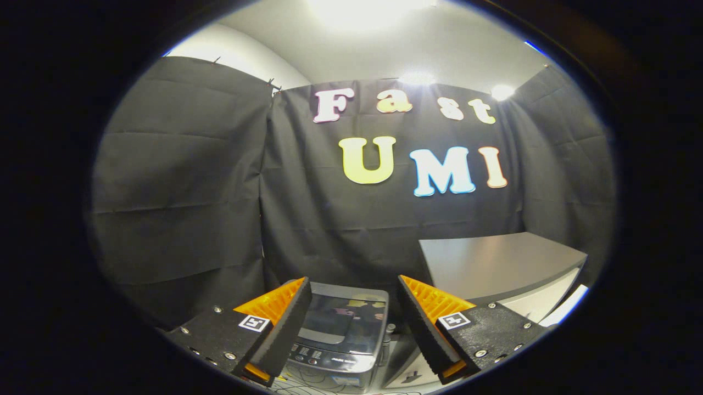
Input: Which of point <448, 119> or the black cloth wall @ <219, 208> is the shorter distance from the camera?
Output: The black cloth wall @ <219, 208>.
